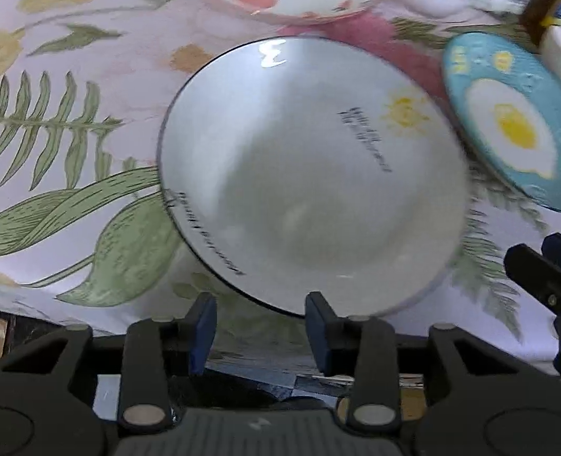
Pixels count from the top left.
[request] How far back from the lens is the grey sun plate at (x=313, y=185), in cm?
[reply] around 25.8 centimeters
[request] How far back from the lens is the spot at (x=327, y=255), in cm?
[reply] around 24.1 centimeters
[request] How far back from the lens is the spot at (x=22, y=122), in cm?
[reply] around 24.4 centimeters
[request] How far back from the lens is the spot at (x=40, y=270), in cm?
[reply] around 21.3 centimeters
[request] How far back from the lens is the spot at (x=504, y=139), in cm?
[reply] around 31.5 centimeters
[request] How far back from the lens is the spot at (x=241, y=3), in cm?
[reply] around 31.0 centimeters
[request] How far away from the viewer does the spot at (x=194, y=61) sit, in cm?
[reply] around 28.7 centimeters
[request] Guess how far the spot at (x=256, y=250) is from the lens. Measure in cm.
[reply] around 22.7 centimeters
